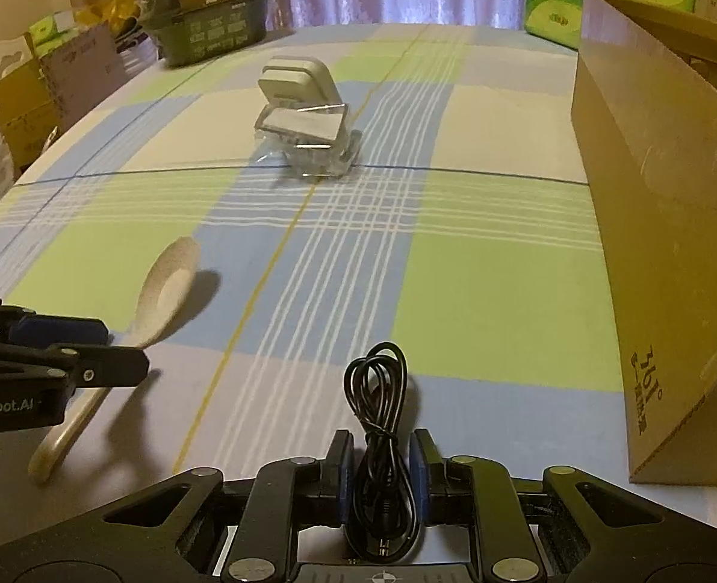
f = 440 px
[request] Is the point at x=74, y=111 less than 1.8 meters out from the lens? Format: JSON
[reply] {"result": true}
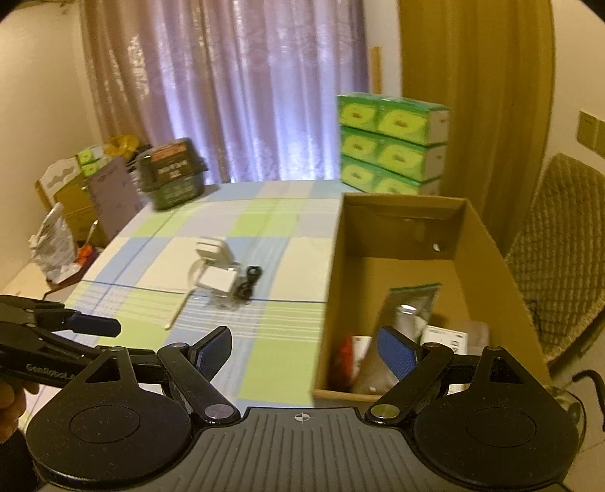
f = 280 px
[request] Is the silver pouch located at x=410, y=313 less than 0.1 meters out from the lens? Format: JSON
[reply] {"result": false}
